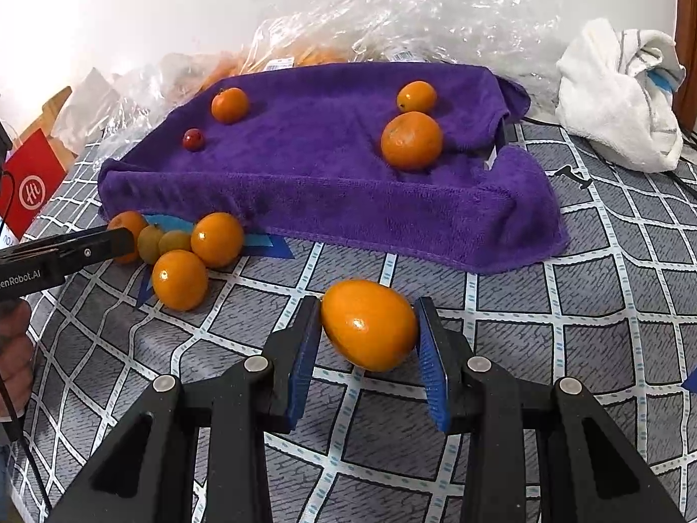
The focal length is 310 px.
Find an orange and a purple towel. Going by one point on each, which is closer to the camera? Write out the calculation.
Orange: pixel (413, 136), depth: about 18.6 cm
Purple towel: pixel (278, 159), depth: about 23.5 cm
Compare the depths: 18.6 < 23.5
Answer: orange
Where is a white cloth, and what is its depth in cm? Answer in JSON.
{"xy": [612, 97], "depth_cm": 16.8}
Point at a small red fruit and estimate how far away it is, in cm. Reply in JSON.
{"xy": [194, 138], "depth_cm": 26.4}
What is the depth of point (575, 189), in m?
0.173
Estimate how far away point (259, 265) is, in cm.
16.9
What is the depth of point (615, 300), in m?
0.113
